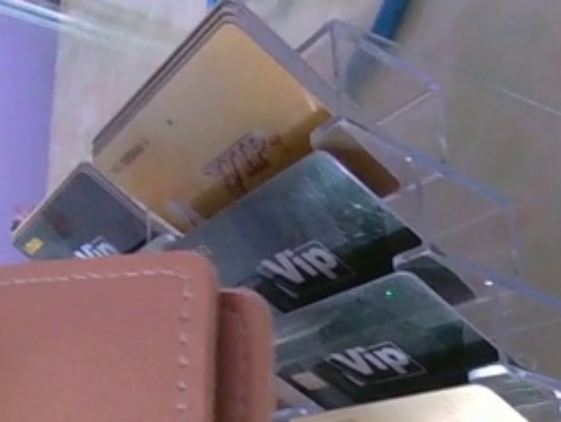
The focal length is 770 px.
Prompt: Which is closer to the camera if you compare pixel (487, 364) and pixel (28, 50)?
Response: pixel (487, 364)

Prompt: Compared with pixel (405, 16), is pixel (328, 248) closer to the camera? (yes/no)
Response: yes

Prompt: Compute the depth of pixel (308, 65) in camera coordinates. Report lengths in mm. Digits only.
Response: 175

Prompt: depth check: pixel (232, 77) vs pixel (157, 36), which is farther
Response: pixel (157, 36)

